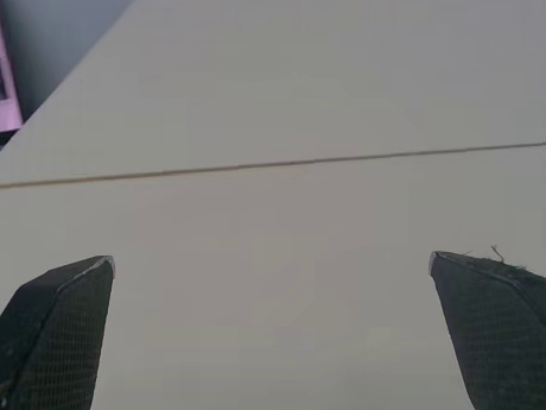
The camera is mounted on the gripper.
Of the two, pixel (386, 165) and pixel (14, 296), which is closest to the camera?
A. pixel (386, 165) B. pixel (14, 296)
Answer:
B
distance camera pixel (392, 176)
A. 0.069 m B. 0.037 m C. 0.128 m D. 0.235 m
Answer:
D
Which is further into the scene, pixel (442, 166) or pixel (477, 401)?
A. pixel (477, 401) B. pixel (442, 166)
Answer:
B
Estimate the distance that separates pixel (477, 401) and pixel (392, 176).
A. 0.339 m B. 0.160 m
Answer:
B
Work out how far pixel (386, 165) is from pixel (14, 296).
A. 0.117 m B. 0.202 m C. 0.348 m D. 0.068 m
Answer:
B
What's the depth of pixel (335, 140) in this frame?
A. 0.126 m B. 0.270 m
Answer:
B
